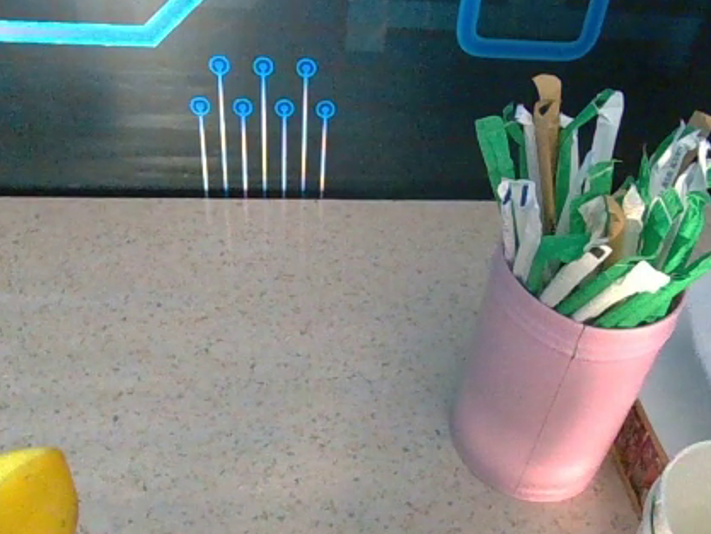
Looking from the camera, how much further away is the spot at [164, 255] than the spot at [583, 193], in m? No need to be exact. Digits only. 0.27
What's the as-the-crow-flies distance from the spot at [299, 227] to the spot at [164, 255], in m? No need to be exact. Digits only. 0.12
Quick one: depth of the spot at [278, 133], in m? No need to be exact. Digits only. 0.61
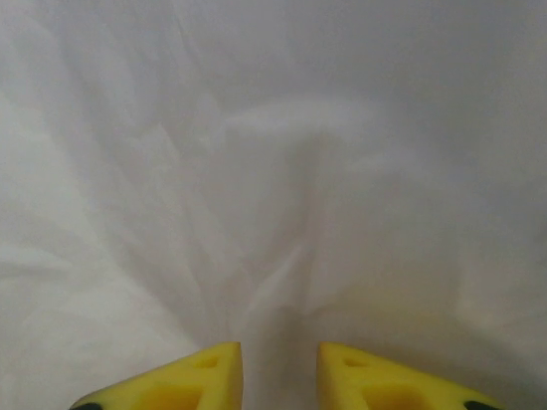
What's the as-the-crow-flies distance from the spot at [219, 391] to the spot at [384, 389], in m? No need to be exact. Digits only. 0.03
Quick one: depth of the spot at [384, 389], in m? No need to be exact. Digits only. 0.07
